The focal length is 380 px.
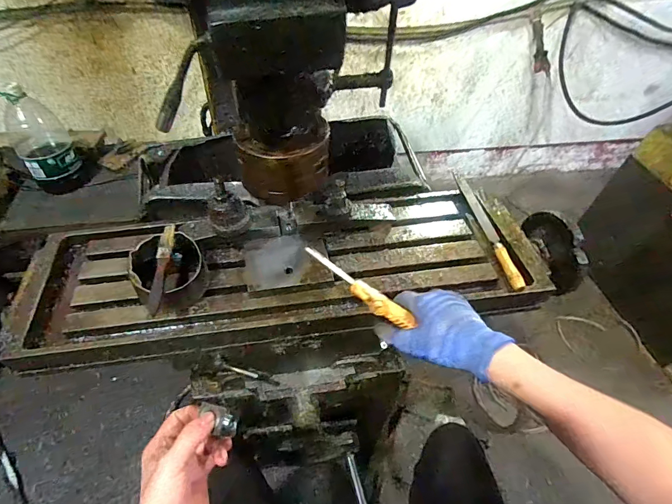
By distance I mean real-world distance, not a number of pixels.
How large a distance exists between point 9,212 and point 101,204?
1.036 feet

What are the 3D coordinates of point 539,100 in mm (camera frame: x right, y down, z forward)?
(947, -714, 1898)

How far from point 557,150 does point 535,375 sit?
2156 millimetres

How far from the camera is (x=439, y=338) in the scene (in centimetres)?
42.1

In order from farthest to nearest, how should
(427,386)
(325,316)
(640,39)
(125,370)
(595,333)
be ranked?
(640,39) → (595,333) → (125,370) → (427,386) → (325,316)

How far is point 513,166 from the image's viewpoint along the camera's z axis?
2185mm

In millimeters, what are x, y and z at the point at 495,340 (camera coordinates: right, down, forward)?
(165, 94, 419)

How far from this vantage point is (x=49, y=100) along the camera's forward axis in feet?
4.66

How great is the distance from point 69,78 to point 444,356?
1749mm

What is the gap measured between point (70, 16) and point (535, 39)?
177.9 cm

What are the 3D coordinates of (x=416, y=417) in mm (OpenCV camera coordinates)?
(233, 492, 1151)

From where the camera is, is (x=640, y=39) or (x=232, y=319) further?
(x=640, y=39)

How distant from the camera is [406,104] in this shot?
178.0 centimetres

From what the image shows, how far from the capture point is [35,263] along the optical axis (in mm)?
570

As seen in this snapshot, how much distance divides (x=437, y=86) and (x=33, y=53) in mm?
1664

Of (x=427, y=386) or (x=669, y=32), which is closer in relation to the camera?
(x=427, y=386)

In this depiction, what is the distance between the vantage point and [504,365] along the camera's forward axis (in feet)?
1.33

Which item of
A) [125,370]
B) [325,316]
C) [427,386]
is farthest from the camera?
[125,370]

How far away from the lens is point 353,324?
55.2 cm

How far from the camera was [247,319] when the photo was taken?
0.54 meters

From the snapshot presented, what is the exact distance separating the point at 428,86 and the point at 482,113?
1.145 feet

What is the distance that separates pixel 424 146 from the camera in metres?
1.98

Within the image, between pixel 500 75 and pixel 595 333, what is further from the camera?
pixel 500 75
